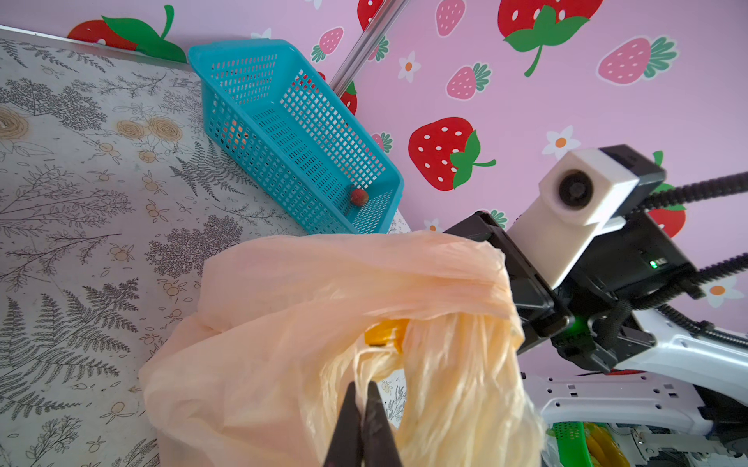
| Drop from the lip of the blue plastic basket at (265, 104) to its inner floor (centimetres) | 10.2 |
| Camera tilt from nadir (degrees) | 55 |
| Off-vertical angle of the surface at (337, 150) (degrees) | 13 |
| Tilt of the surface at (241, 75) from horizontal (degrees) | 75 |
